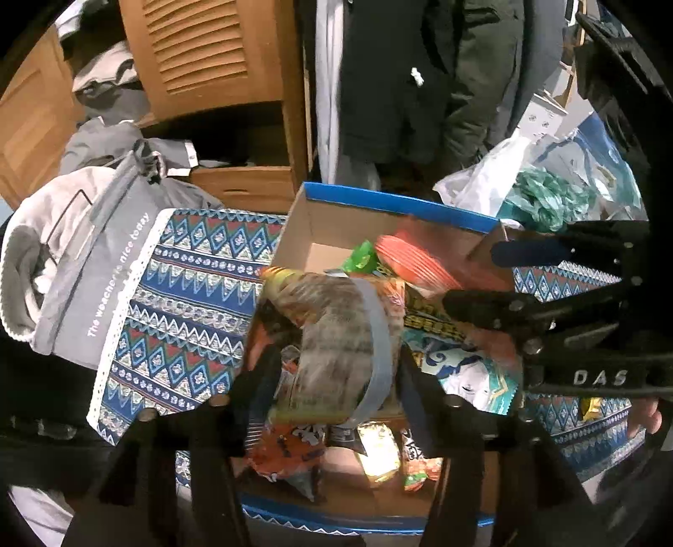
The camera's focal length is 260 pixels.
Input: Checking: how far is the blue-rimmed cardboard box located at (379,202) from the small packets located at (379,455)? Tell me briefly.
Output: Around 25.8 cm, point to point.
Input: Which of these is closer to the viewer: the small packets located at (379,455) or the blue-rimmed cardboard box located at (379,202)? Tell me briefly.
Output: The small packets.
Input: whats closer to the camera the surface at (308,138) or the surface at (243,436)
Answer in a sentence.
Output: I'd say the surface at (243,436).
